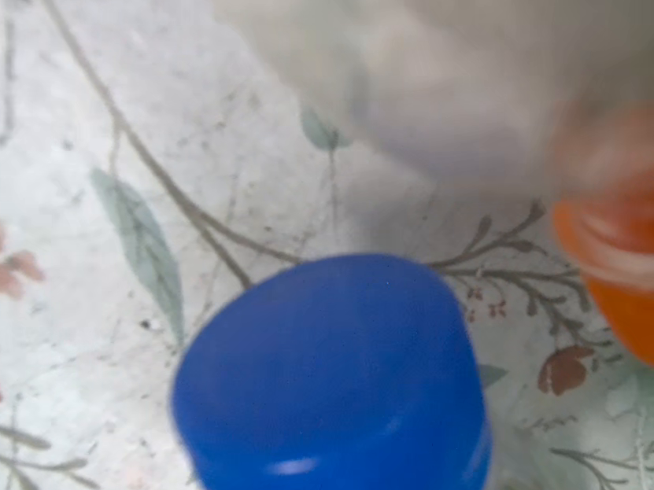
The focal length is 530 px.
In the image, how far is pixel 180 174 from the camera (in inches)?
3.29

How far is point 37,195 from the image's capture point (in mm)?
85

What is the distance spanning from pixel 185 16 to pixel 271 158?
19mm

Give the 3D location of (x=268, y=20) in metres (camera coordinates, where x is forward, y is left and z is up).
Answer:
(0.075, 0.007, 0.027)

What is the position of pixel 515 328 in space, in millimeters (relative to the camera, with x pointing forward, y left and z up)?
(97, -37, -15)

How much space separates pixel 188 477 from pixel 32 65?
73 mm

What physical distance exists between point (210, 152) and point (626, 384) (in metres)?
0.094

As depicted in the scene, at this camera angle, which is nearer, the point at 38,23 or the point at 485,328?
the point at 38,23

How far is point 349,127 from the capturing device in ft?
0.265

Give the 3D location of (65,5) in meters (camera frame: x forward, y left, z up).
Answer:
(0.075, 0.030, 0.026)

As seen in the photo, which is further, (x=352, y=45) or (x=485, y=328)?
(x=485, y=328)

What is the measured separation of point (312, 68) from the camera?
7.8 cm

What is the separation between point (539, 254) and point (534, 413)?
3.8 centimetres

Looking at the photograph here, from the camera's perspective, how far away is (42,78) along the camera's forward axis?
0.078 m

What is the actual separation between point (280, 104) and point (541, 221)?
1.82 inches

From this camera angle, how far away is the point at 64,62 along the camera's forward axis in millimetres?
77

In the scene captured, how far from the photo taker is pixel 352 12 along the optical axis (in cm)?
7.5

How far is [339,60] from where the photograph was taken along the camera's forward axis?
77mm

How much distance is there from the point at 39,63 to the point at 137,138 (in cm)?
1.3

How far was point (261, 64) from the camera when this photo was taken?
0.254ft
